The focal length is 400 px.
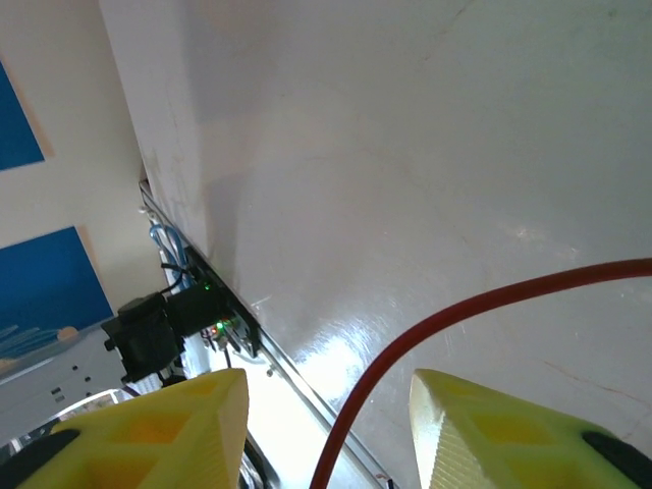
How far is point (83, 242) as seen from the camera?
718 mm

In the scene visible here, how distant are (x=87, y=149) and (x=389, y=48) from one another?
24.75 inches

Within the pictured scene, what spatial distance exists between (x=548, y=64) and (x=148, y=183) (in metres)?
0.721

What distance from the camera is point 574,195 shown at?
5.34 inches

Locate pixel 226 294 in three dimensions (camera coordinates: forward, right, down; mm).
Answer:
(524, -127, 66)

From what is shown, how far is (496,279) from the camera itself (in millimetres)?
175

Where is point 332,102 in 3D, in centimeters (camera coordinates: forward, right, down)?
(21.8, 0.5, -7.8)

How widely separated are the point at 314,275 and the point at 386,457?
0.542 feet

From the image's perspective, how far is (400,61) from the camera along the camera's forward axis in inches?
6.79

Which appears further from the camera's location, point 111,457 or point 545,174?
point 545,174

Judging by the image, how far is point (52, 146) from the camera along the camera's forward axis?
61.1cm

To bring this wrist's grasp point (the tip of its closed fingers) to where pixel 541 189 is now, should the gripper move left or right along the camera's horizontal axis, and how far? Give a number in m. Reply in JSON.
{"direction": "right", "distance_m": 0.077}

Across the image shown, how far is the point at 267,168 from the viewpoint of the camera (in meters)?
0.308

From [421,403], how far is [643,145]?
102mm

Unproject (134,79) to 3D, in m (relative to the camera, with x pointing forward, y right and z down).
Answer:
(0.513, -0.244, -0.212)

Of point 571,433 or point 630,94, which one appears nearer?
point 571,433

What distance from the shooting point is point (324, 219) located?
0.885 feet

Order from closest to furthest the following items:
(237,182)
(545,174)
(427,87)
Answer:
(545,174), (427,87), (237,182)

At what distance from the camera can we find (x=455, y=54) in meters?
0.151

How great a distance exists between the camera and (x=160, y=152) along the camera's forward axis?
0.544 meters

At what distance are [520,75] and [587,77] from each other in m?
0.021

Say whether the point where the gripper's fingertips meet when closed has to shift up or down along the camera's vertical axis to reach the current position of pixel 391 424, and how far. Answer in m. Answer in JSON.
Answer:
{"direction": "down", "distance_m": 0.103}

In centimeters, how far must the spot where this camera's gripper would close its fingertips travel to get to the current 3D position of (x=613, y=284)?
10.9

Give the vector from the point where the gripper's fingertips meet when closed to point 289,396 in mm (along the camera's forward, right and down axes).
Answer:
(384, -42, 149)

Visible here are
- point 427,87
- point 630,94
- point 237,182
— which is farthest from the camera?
point 237,182

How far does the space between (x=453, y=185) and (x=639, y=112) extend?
0.232ft
